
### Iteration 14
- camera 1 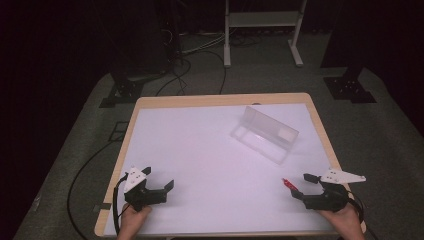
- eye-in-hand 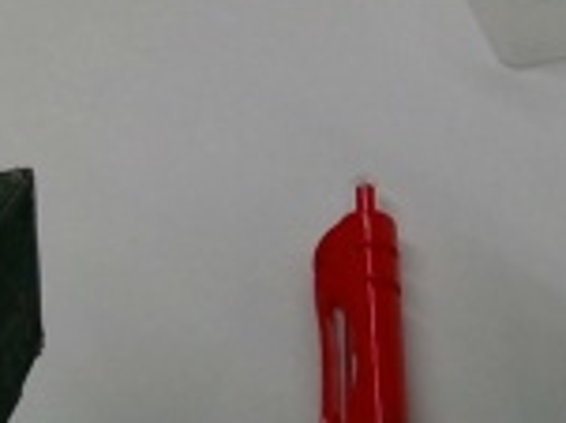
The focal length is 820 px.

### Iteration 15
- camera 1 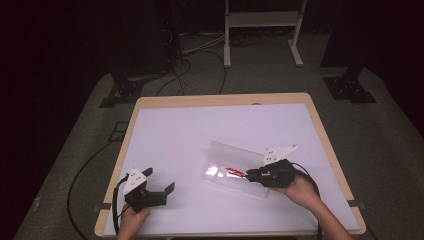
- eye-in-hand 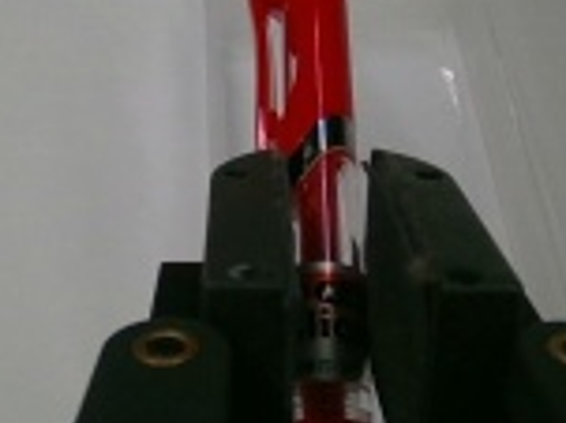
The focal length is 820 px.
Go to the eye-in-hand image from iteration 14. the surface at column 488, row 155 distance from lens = 0.177 metres.
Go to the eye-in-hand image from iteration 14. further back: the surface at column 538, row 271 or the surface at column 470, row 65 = The surface at column 470, row 65.
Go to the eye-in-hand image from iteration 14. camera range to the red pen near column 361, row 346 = 0.143 metres.
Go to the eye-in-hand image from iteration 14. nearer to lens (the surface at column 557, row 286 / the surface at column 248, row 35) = The surface at column 557, row 286.
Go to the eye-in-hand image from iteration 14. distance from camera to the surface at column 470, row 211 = 0.169 metres.
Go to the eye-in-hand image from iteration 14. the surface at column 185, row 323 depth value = 0.158 metres.
